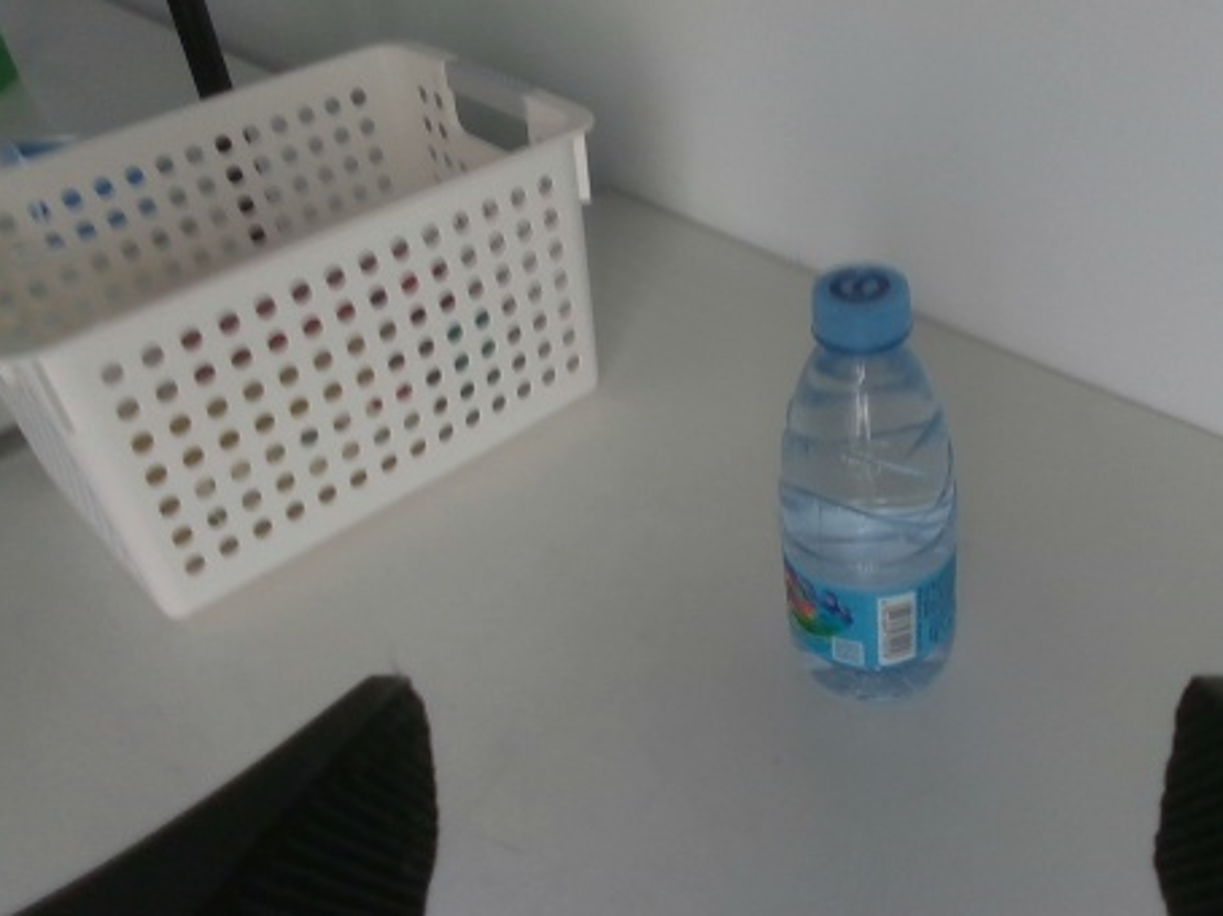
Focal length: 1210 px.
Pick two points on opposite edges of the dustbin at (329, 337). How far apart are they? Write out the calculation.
Real size ≈ 22.1 cm
Edge pixels: (202, 107), (414, 491)
Size in pixels = √((414 − 202)² + (491 − 107)²) = 439 px
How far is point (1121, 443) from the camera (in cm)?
59.3
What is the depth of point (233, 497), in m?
0.512
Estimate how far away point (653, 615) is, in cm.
51.6
